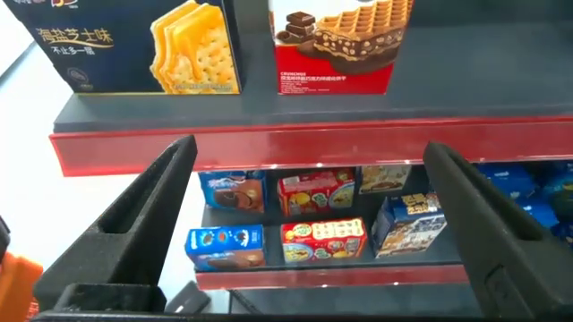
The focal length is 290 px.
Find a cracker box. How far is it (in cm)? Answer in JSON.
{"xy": [126, 46], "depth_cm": 23.5}
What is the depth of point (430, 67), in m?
0.285
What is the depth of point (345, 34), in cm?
21.5
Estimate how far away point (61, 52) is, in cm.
24.4
